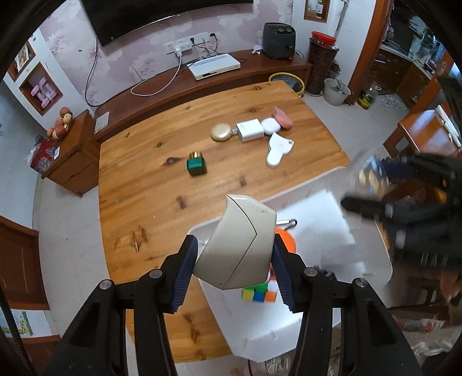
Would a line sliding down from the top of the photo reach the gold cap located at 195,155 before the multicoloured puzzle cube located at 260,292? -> yes
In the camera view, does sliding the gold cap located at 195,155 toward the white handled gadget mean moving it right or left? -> right
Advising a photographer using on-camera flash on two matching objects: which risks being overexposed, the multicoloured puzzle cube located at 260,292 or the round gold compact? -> the multicoloured puzzle cube
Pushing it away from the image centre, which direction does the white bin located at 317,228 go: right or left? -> right
